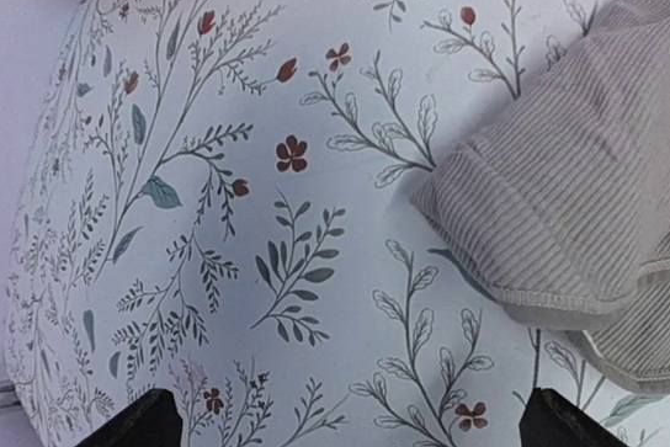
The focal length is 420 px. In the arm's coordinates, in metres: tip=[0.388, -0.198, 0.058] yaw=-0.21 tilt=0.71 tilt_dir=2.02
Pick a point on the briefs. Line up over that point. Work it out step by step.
Briefs: pixel (612, 175)
Spot straight below the gripper: (422, 364)
Error right in the image ~ 0.061 m
Error up in the image ~ 0.058 m
Image right, in the arm's axes = (cos(yaw), sin(yaw)) = (cos(-0.21), sin(-0.21)) = (0.978, -0.208)
Image up, in the arm's axes = (-sin(yaw), cos(yaw)) = (0.208, 0.978)
Move = error right * image right + error up * image up = 0.061 * (0.978, -0.208) + 0.058 * (0.208, 0.978) = (0.072, 0.044) m
Goal = tip + move = (0.388, -0.198) + (0.072, 0.044) = (0.460, -0.154) m
Length of the move = sqrt(0.072**2 + 0.044**2) = 0.084 m
Already lined up (within 0.02 m)? 0.084 >= 0.02, so no
